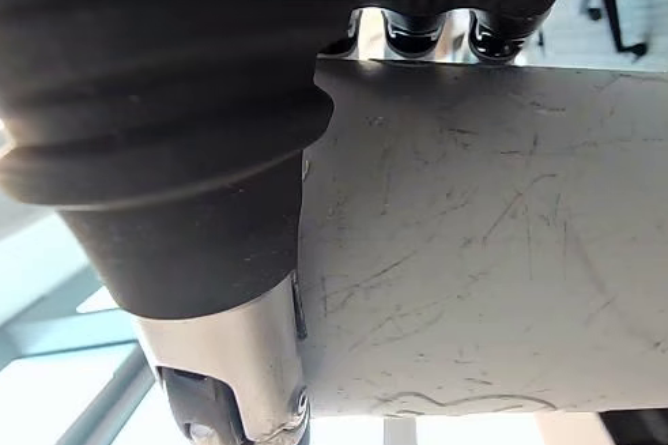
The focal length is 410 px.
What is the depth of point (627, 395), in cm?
8.8
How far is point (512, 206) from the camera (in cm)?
7.5
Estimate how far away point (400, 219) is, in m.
0.074
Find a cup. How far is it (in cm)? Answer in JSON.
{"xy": [546, 246], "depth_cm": 7.6}
